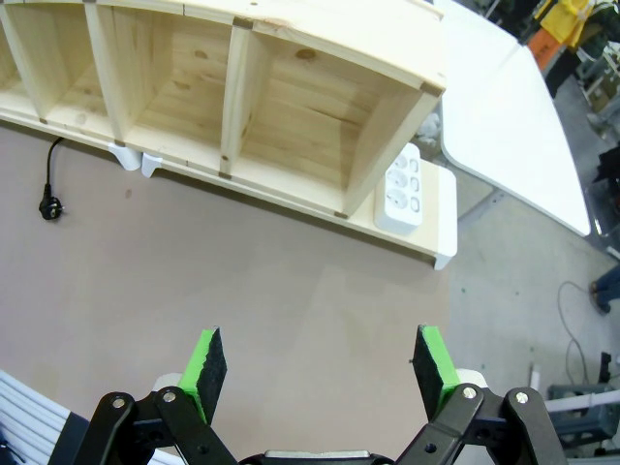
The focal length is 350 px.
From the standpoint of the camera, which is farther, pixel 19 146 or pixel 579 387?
pixel 579 387

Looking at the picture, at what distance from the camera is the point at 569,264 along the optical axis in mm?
2057

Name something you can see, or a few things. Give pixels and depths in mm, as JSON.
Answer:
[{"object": "white multi-socket power strip", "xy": [402, 186], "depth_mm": 566}]

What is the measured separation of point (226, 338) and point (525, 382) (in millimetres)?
1815

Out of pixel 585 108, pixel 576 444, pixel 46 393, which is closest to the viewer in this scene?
pixel 46 393

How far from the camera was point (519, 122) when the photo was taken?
3.196ft

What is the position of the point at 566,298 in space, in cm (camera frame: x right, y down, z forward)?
(173.6, 40.0, 191.3)

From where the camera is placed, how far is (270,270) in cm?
54.0

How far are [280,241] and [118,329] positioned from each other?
0.29 metres

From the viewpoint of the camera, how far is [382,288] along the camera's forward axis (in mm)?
577

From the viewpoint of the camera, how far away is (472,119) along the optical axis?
88.4 centimetres

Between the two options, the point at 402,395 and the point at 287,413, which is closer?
the point at 287,413

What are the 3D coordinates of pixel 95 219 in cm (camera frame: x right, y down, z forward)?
(-34.9, -3.3, 49.4)

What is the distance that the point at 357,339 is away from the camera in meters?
0.53

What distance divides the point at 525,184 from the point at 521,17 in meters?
3.28

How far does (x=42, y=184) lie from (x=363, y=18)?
57.6 cm

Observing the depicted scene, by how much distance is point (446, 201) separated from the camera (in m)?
0.63

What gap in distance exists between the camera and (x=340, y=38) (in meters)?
0.29
